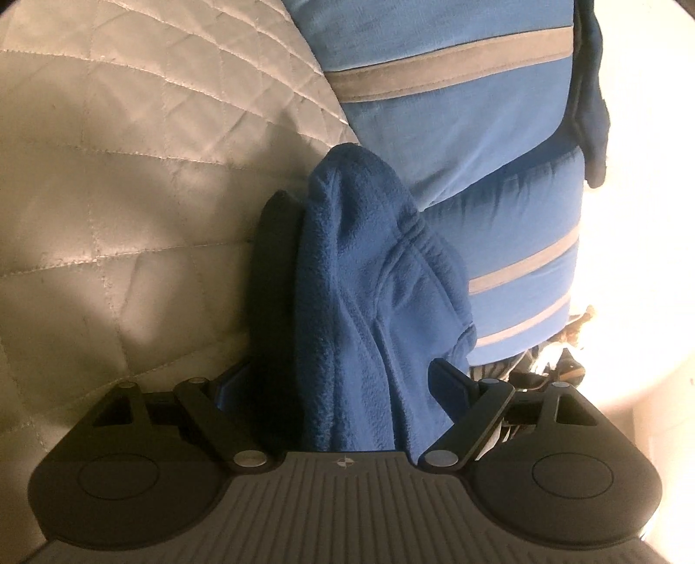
### Say which is more distant from the camera: the spot at (546, 172) or the spot at (105, 298).
1) the spot at (546, 172)
2) the spot at (105, 298)
1

### depth from camera for the spot at (452, 54)
1) 138 mm
2) 84 mm
3) 229 mm
3

### The spot at (283, 219) and the spot at (595, 291): how much farther off is the second one?
1) 309 mm
2) 479 mm
3) 740 mm
4) 1146 mm
3

### Need depth of the spot at (544, 99) from the camera.
1) 141 mm
2) 288 mm
2

### Distance of the spot at (283, 219) relative to the spot at (452, 54)?
1) 602 mm
2) 238 mm
3) 150 mm
4) 378 mm
2

### What depth does the camera see the spot at (83, 397) at?
1) 23 mm
2) 70 mm
3) 13 mm
4) 41 mm
2

### Calculate the distance from the spot at (546, 172) to the spot at (105, 298).
1) 503 mm
2) 901 mm
1

